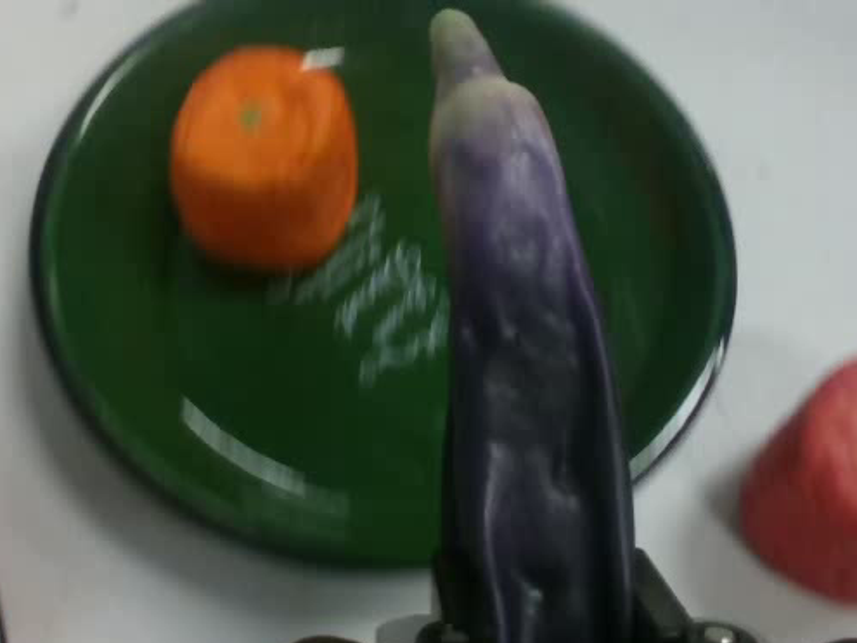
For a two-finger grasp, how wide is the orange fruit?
0.063 meters
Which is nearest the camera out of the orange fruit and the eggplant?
The eggplant
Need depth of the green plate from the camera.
0.338 meters
